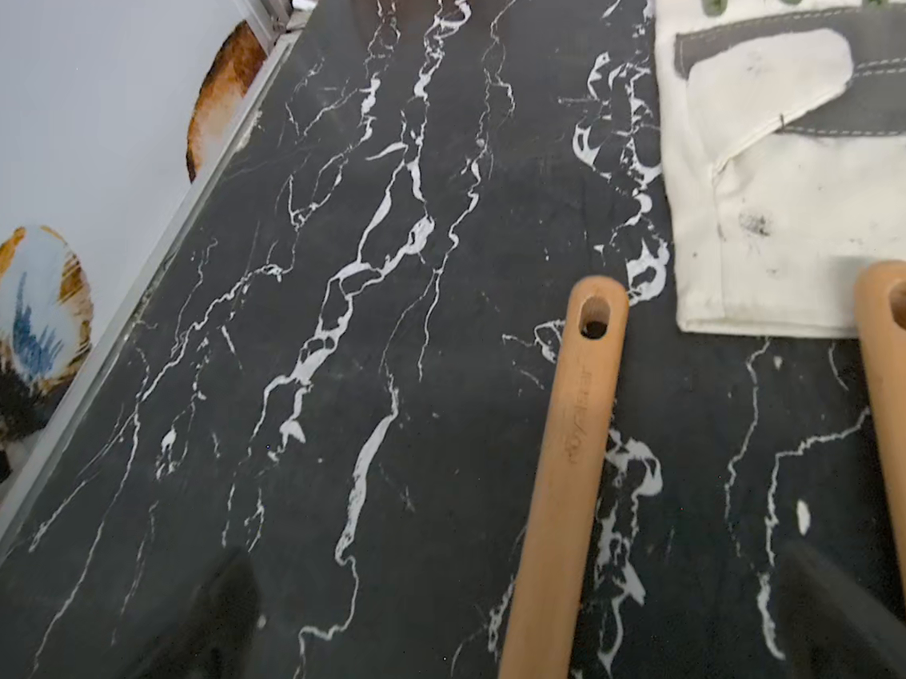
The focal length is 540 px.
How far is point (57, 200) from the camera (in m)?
0.30
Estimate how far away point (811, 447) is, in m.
0.16
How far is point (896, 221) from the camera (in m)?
0.19
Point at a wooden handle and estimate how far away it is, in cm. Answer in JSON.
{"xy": [578, 433], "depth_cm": 16.2}
